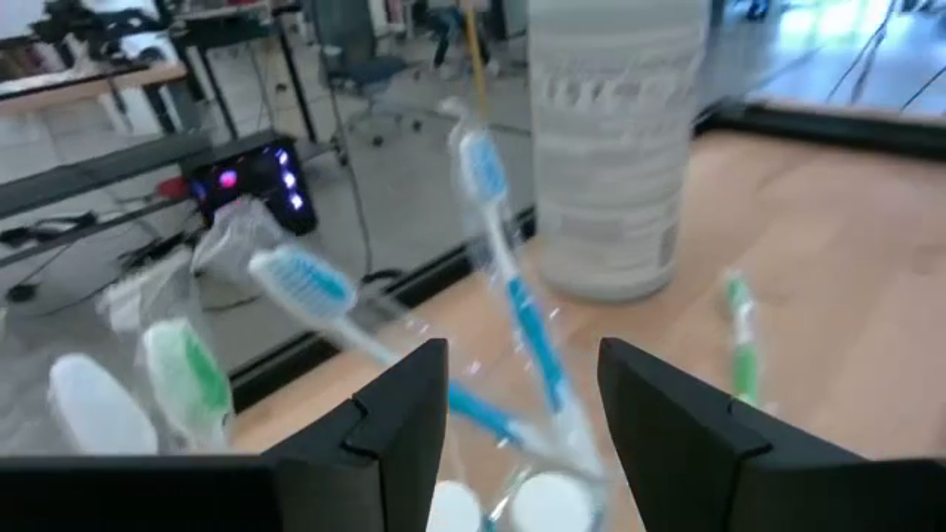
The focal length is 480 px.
The lateral move that lines the hand up with the green toothbrush located at 741,300 is 170 mm to the right.
Along the tool axis, the green toothbrush located at 741,300 sits beyond the tool tip by 204 mm.
